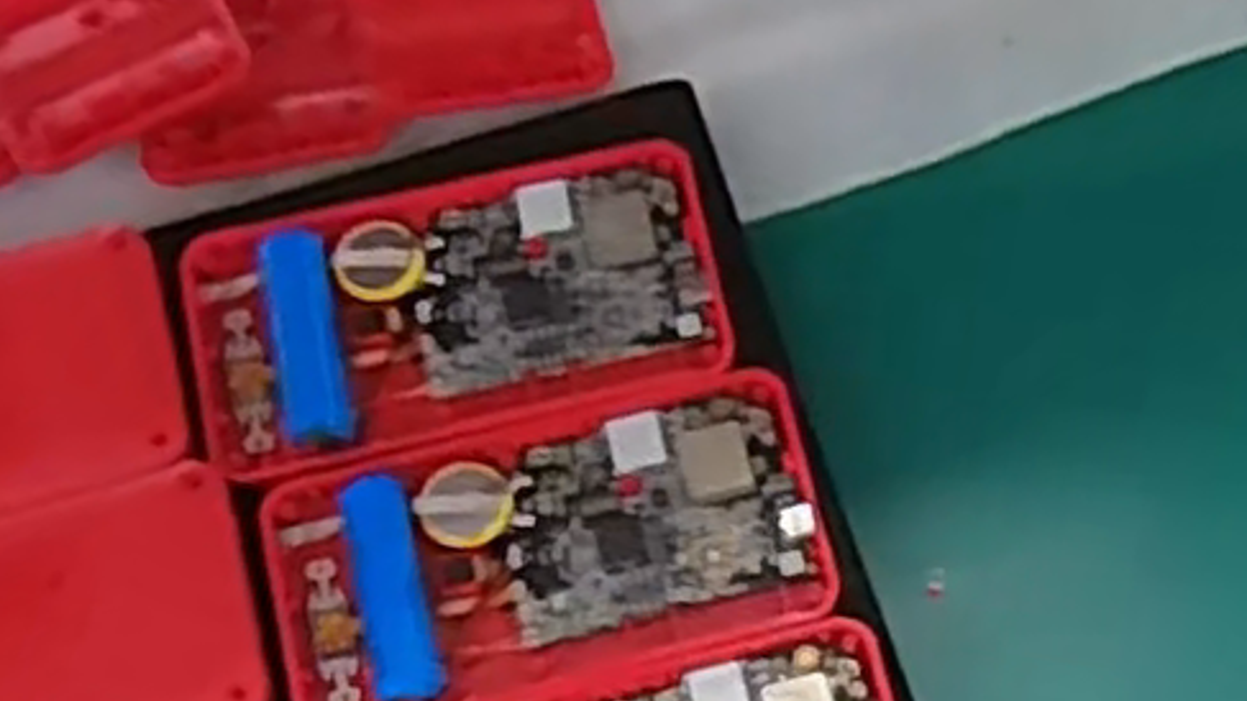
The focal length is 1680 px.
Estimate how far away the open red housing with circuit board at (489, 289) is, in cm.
39.4
